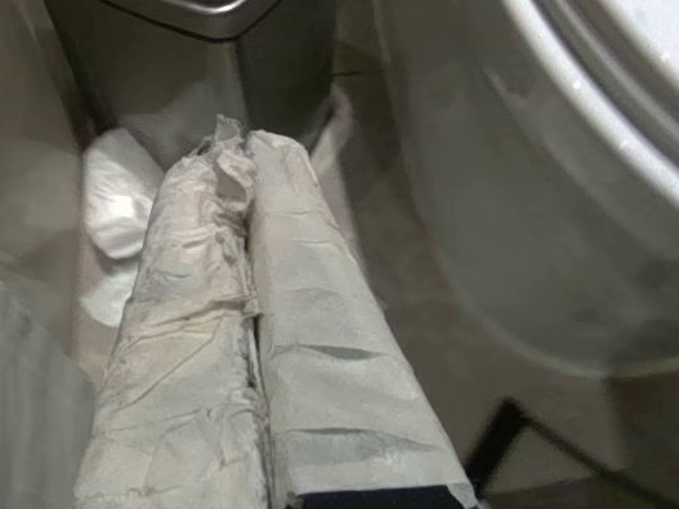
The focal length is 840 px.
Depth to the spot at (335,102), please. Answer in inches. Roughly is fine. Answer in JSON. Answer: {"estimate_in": 36}
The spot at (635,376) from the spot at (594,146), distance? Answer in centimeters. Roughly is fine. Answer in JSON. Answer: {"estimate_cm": 41}
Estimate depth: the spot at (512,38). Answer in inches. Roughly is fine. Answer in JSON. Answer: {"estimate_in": 16}
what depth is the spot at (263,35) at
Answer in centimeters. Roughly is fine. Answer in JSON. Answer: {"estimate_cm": 60}
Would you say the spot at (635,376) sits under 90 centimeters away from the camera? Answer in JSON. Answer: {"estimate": true}
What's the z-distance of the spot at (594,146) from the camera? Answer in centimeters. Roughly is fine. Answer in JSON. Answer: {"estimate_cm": 39}
